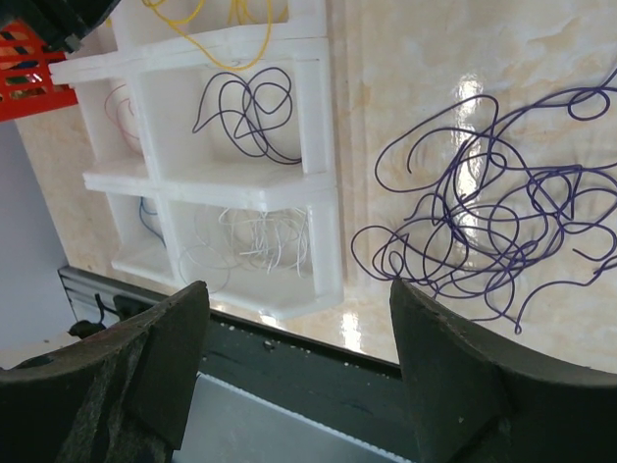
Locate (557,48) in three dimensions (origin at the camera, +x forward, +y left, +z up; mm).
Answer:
(246, -161, 119)

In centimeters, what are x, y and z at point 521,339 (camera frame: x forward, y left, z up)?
(33.0, -18.5, -9.4)

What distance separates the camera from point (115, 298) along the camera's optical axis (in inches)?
27.73

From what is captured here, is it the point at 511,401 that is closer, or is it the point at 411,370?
the point at 511,401

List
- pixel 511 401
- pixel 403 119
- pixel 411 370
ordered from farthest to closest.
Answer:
1. pixel 403 119
2. pixel 411 370
3. pixel 511 401

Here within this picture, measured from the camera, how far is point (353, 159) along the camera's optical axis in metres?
0.354

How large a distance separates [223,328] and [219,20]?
1.306ft

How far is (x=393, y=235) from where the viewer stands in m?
0.355

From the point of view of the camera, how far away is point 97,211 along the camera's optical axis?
64.1 cm

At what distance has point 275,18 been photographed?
33.9 cm

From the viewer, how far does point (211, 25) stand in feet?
1.237

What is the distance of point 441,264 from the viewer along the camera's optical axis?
344mm

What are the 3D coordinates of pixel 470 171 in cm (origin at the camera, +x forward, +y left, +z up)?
(30.2, -12.8, 4.8)

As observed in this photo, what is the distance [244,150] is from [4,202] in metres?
0.597

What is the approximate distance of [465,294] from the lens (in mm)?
343

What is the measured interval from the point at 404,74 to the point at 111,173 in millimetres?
339

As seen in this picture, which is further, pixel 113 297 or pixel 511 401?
pixel 113 297

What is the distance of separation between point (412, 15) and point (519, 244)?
19.4 centimetres

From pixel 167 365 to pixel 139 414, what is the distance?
0.057ft

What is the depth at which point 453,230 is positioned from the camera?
1.070 ft

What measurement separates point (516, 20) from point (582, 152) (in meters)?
0.099

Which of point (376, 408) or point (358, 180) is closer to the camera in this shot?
point (358, 180)

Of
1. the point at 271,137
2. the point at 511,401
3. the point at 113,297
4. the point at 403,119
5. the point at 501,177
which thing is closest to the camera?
the point at 511,401
